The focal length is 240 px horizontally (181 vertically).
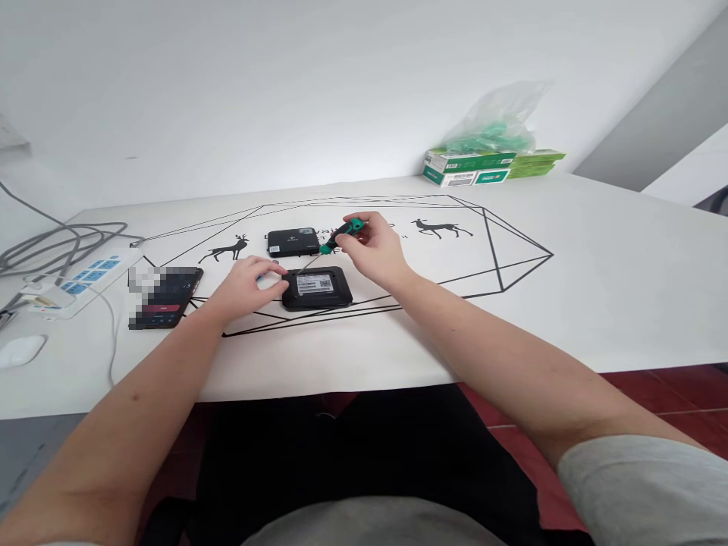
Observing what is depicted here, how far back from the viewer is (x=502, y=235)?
60.1 centimetres

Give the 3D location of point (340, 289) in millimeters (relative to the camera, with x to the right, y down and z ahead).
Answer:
(-40, 35, 386)

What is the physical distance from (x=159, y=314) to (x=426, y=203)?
70.9 centimetres

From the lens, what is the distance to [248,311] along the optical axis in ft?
0.984

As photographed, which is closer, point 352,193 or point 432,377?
point 432,377

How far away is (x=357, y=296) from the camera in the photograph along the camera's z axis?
15.61 inches

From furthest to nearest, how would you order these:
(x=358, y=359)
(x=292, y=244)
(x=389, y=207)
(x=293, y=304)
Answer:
(x=389, y=207)
(x=292, y=244)
(x=293, y=304)
(x=358, y=359)

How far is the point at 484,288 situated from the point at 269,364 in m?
0.363

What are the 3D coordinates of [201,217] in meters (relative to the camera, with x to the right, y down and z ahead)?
(-0.458, -0.213, 0.583)

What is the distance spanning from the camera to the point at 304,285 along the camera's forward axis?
38.1 cm

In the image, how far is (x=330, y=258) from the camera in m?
0.463

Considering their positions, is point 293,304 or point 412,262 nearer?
point 293,304

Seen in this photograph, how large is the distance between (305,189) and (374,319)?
649 mm

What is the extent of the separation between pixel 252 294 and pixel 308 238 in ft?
0.798

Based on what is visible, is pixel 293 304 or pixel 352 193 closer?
pixel 293 304

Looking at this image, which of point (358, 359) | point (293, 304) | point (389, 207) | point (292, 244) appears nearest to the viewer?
point (358, 359)

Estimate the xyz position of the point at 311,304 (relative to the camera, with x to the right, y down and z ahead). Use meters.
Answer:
(-0.082, 0.066, 0.362)

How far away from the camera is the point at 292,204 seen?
2.167 ft

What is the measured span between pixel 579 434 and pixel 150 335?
48.9 centimetres

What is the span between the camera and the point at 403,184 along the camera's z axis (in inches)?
32.05

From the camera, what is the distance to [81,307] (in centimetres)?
29.3

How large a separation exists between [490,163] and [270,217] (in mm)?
645

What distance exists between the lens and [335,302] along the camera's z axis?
1.221 feet
